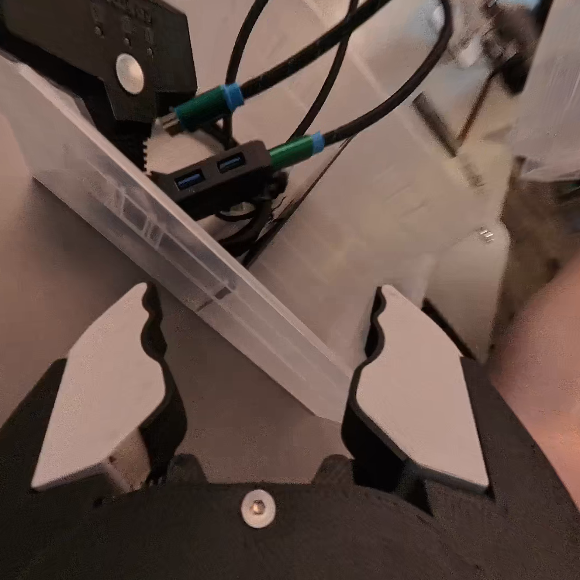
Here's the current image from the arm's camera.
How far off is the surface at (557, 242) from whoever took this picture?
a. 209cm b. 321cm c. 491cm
b
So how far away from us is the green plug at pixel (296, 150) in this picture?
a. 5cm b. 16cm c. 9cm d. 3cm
b
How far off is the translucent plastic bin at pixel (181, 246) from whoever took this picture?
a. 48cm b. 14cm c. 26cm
b
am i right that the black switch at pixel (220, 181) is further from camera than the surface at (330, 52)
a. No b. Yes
a
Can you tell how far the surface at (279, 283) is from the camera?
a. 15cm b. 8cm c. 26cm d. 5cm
c
